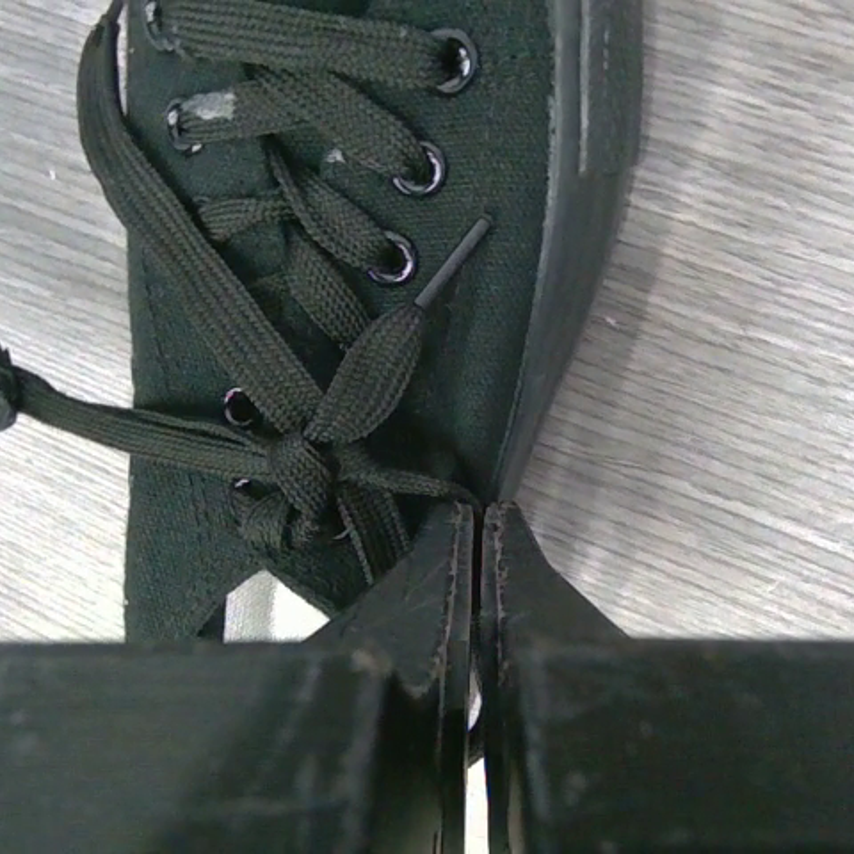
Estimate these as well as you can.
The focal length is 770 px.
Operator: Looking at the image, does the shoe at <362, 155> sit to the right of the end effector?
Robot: No
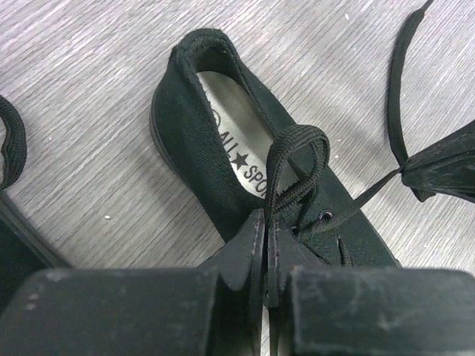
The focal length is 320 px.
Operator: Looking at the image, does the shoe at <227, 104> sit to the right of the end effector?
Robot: No
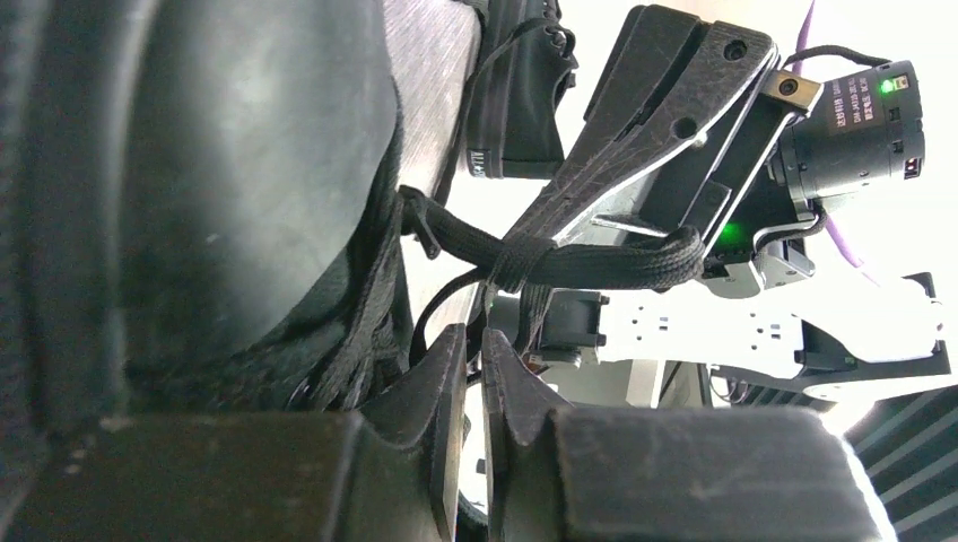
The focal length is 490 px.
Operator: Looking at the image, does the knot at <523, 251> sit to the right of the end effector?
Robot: Yes
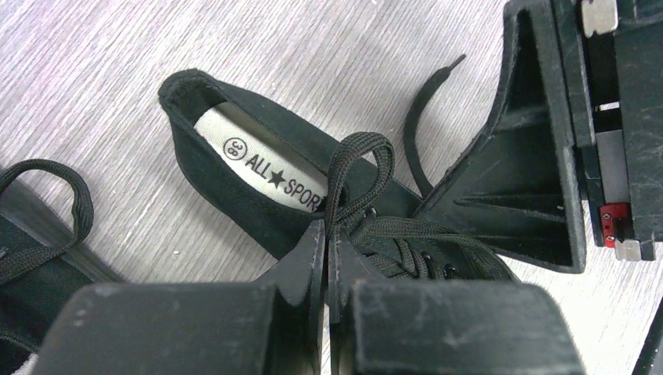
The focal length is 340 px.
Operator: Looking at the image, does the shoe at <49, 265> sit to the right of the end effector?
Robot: No
